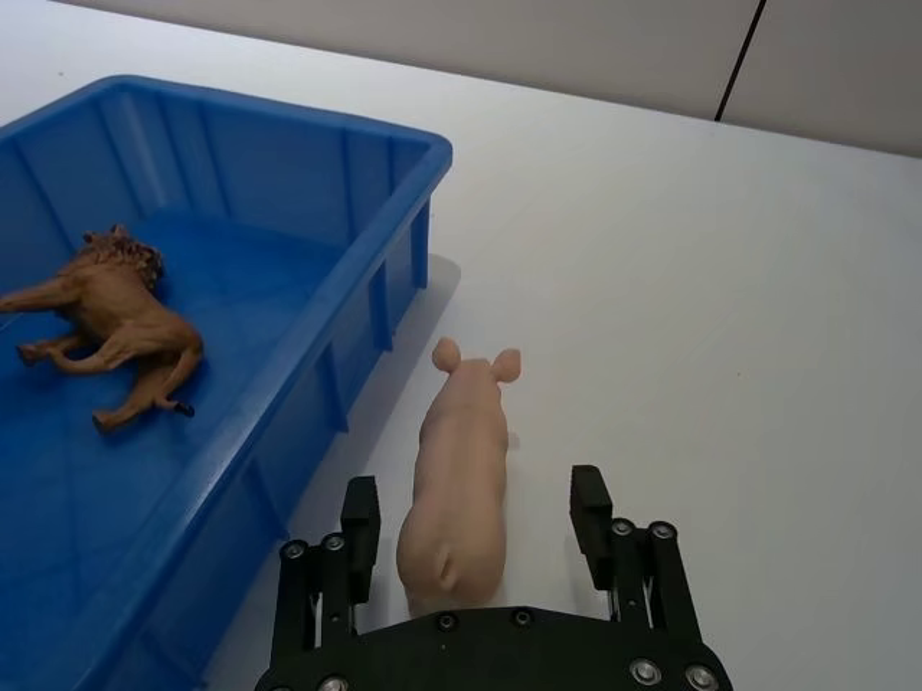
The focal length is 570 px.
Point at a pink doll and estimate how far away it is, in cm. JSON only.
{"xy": [458, 490], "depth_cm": 15.6}
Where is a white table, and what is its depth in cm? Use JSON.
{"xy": [693, 287], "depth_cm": 31.0}
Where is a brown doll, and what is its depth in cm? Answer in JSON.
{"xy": [108, 324], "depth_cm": 22.9}
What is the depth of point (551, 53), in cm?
46.3
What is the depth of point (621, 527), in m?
0.15
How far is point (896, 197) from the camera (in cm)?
38.1
